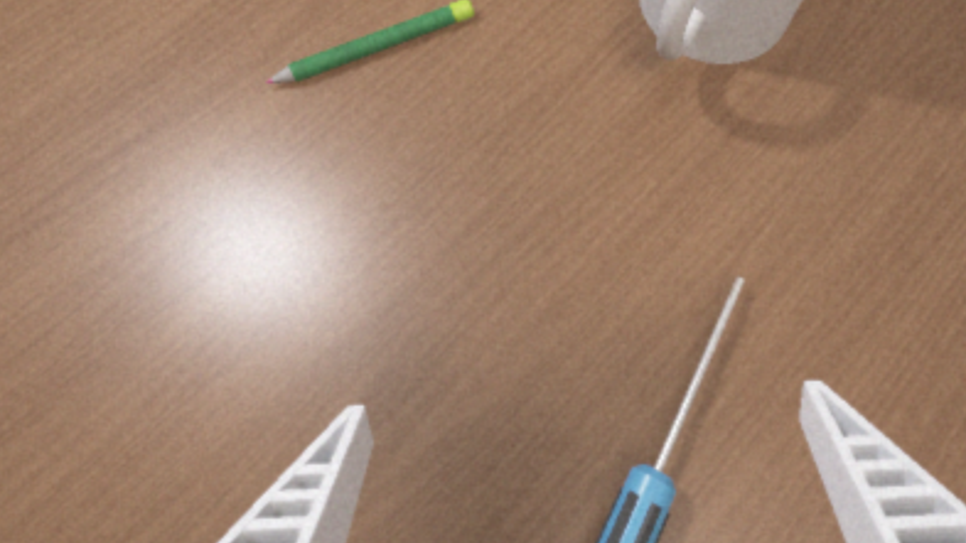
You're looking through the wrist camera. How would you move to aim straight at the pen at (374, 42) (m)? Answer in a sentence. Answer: The sideways and vertical offset from the gripper's axis to the pen at (374, 42) is 0.087 m to the left and 0.020 m up.
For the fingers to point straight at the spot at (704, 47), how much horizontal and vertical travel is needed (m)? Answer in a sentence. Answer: Depth aside, aligning with the spot at (704, 47) needs a move of 0.059 m to the right and 0.018 m up.
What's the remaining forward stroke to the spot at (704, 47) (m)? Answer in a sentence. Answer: Along where the gripper points, the separation between its tips and the spot at (704, 47) is 0.205 m.
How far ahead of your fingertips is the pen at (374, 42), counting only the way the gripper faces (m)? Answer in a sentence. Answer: To be level with the pen at (374, 42), the gripper must still advance 0.204 m.
